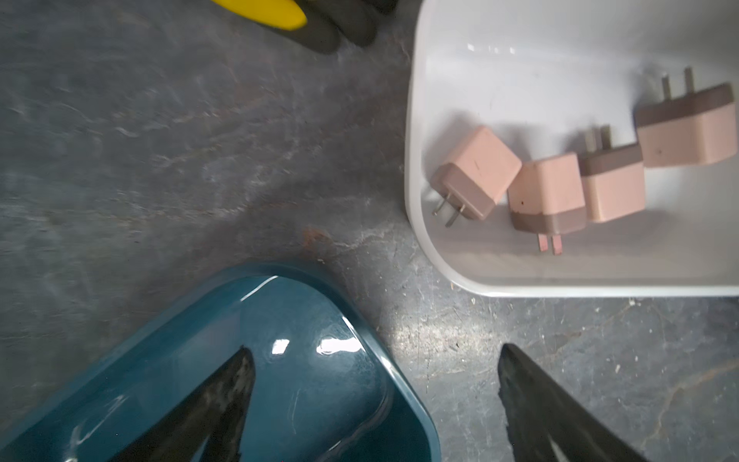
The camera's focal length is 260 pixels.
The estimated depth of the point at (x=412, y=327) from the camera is 20 centimeters.
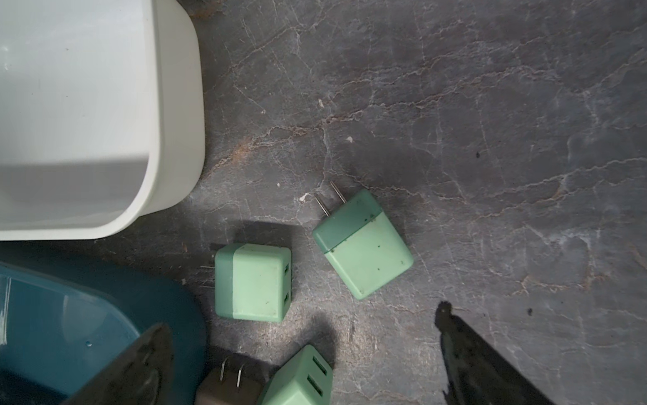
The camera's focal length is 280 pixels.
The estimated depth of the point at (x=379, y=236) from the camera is 16 centimeters.
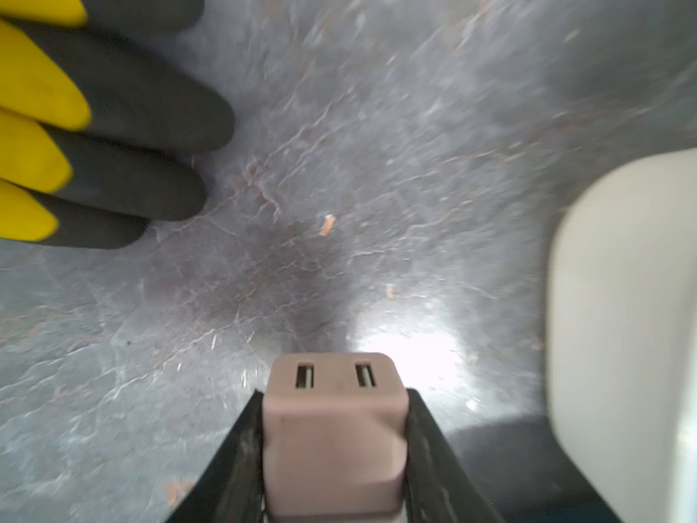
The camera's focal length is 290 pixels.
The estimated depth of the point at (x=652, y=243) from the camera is 10 centimeters.
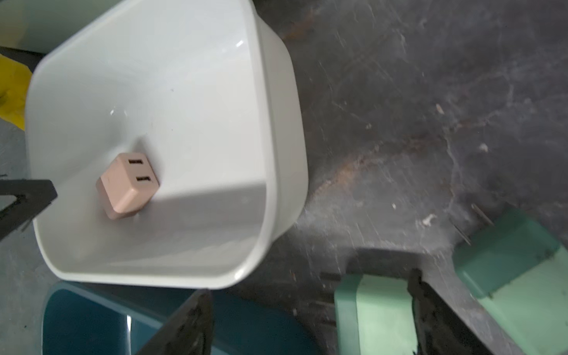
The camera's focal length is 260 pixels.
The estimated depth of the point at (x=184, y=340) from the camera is 9 centimeters.
